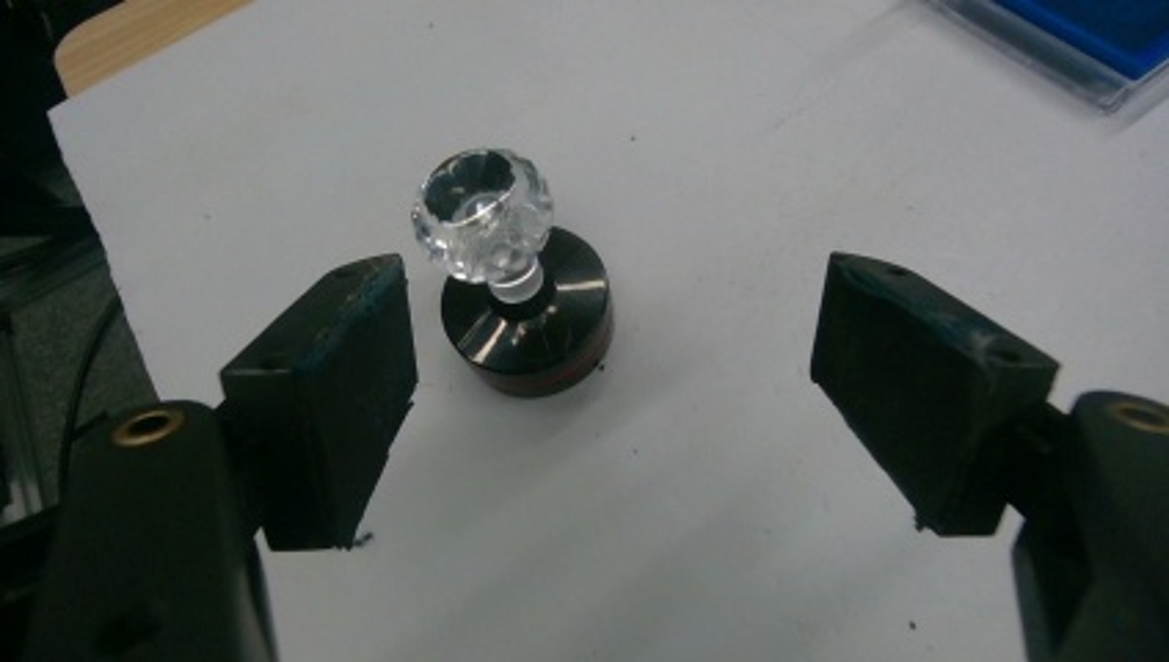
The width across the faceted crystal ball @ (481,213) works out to 0.032 m.
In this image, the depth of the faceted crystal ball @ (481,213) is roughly 0.138 m.
